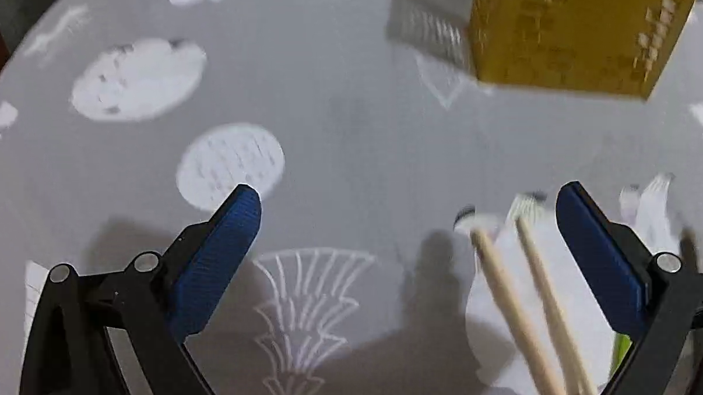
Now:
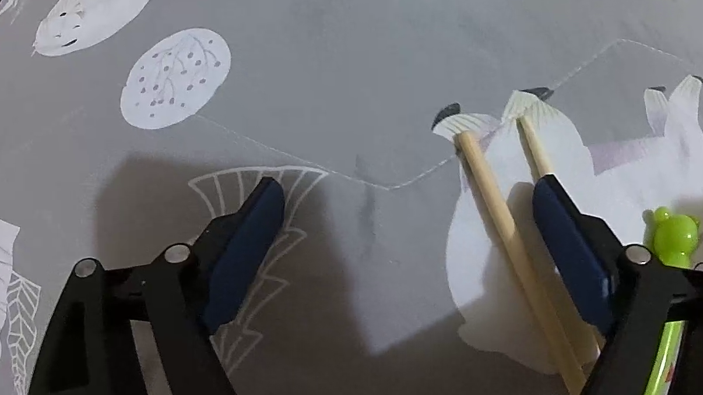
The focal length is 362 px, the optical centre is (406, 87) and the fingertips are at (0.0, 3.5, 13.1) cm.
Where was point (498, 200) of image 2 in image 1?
[504, 280]
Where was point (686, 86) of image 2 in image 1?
[657, 183]
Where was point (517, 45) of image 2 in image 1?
[519, 156]
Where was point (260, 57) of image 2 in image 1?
[306, 158]
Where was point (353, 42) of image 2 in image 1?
[388, 151]
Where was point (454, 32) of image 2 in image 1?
[470, 145]
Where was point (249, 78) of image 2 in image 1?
[302, 177]
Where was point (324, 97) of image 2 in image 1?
[366, 197]
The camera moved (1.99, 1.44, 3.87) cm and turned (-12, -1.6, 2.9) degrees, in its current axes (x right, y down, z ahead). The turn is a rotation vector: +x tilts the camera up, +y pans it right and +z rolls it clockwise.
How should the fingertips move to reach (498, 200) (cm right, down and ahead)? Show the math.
Same point in image 1: (504, 280)
Lens distortion: too large to triangulate
Depth by eye ≈ 11.6 cm
Right of the camera ≈ 3.1 cm
Down from the camera ≈ 3.8 cm
From the fingertips = (right, down, depth) - fingertips = (3.1, 3.8, 11.6) - (0.0, 3.5, 13.1) = (3.1, 0.3, -1.5) cm
Between the fingers? maybe
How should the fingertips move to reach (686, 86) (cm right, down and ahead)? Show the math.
Same point in image 1: (657, 183)
Lens distortion: large, but it mostly cancels out here
Corrected for the turn = (657, 183) rotated by (12, 1.6, -2.9) degrees = (667, 93)
Disparity in x = 667 - 686 = -19 px
Pixels from centre = 667 - 406 = 261 px
Depth = (focal length * move right - pixels from centre * move ahead) / disparity = (362 * 1.99 - 261 * 3.87) / (-19) = (720.38 - 1010.07) / (-19) = -289.69 / (-19) = 15.2 cm
Right of the camera ≈ 15.1 cm
Down from the camera ≈ -0.1 cm
From the fingertips = (right, down, depth) - fingertips = (15.1, -0.1, 15.2) - (0.0, 3.5, 13.1) = (15.1, -3.6, 2.1) cm
Between the fingers? no
